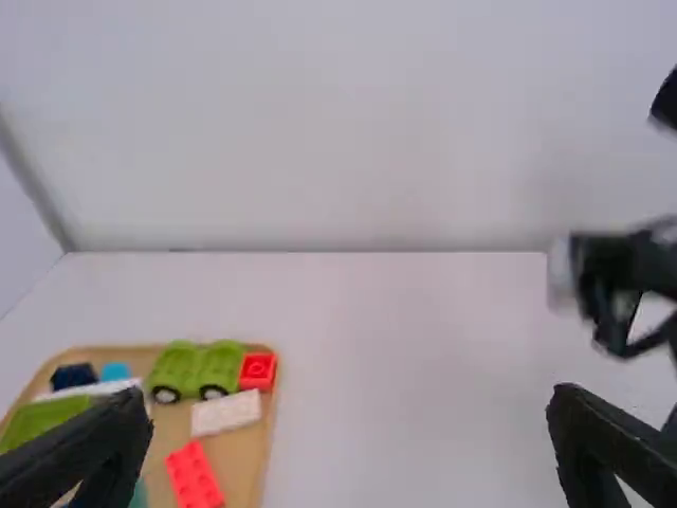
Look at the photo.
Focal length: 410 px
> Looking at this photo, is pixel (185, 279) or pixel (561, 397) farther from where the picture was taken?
Farther: pixel (185, 279)
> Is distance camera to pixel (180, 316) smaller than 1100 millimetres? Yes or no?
Yes.
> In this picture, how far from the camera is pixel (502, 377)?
Estimated at 413 millimetres.
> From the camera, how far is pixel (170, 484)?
351 millimetres or so.
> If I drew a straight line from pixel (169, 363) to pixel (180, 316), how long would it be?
It comes to 96 millimetres.
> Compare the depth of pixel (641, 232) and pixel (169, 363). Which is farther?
The farther one is pixel (169, 363).
